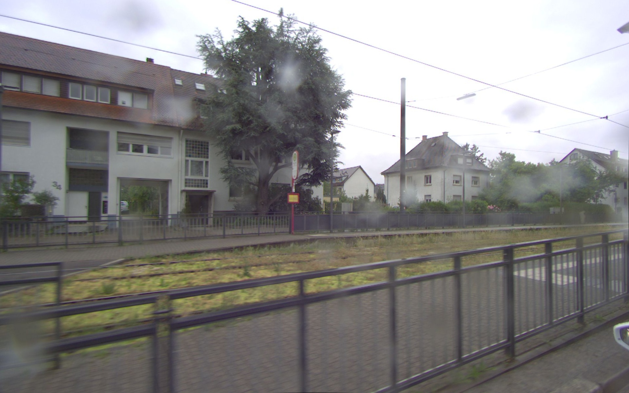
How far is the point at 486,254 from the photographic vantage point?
10.0 m

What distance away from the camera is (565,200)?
129ft

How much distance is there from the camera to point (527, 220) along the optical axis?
23.8 meters

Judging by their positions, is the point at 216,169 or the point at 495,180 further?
the point at 495,180

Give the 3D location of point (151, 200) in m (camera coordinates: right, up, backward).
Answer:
(-19.33, -0.21, -37.62)

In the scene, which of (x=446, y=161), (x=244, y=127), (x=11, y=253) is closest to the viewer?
(x=11, y=253)

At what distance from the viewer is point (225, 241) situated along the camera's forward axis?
35.3 ft

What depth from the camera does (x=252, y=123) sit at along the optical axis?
17828mm

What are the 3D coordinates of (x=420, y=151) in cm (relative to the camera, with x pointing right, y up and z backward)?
(1675, 743, -5218)

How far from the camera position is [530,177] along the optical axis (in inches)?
1716

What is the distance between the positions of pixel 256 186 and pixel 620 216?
3500 cm

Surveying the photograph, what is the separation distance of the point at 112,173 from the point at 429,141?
150 ft

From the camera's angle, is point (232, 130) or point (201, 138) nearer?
point (232, 130)

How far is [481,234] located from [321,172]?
10.7m

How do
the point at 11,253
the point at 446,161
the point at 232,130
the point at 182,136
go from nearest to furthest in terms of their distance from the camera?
the point at 11,253, the point at 232,130, the point at 182,136, the point at 446,161

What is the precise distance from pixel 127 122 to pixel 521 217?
91.1 feet

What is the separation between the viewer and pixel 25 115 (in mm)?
18171

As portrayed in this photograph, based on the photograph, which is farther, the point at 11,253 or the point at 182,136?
the point at 182,136

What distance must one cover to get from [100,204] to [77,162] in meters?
2.98

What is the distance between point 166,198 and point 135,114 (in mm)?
6496

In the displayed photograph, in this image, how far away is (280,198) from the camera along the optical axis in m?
26.0

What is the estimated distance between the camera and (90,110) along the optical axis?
19.4m

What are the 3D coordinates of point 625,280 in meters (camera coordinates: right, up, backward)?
(4.26, -1.08, -4.45)
